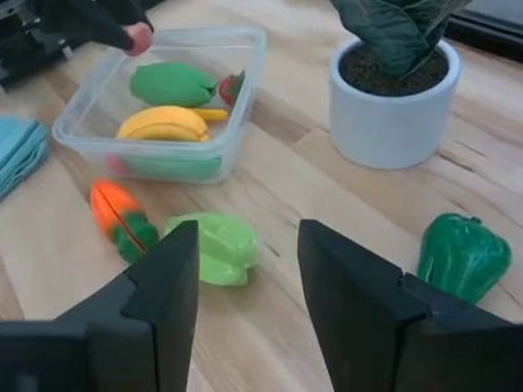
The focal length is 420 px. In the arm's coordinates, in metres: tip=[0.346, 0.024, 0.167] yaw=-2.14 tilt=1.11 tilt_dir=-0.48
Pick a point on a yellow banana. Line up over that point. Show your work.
Yellow banana: at (167, 124)
Where the gripper would land: below the image
Offset right in the image ≈ -0.084 m
Offset up in the image ≈ 0.235 m
Image right, in the arm's axes = (cos(yaw), sin(yaw)) = (cos(-2.14), sin(-2.14)) = (-0.539, -0.842)
Image up, in the arm's axes = (-sin(yaw), cos(yaw)) = (0.842, -0.539)
Move = offset right × image right + offset up × image up = -0.084 × (-0.539, -0.842) + 0.235 × (0.842, -0.539) = (0.243, -0.056) m
New position = tip + move = (0.346, 0.024) + (0.243, -0.056) = (0.589, -0.032) m
Distance to move = √(0.243² + (-0.056)²) = 0.249 m
Already lined up (within 0.02 m)? 0.249 ≥ 0.02, so no
